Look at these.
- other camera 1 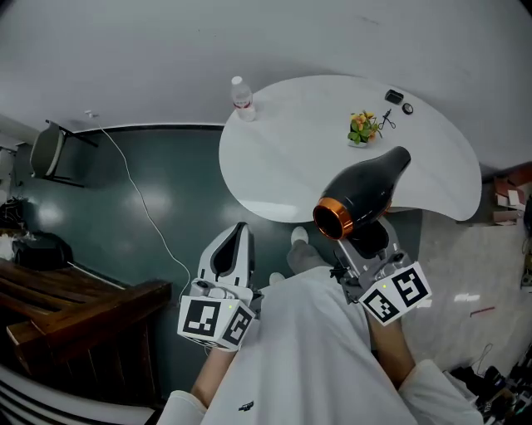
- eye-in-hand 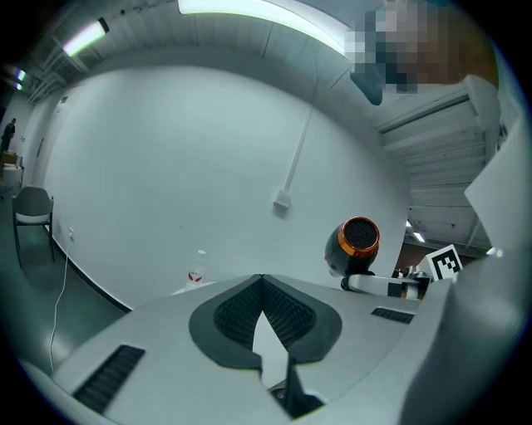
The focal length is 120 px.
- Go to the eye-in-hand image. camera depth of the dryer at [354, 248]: 14.2 centimeters
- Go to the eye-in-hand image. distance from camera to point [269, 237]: 77.3 centimeters
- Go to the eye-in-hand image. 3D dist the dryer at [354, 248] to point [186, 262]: 83.4 centimeters
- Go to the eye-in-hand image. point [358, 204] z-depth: 94.9 centimeters
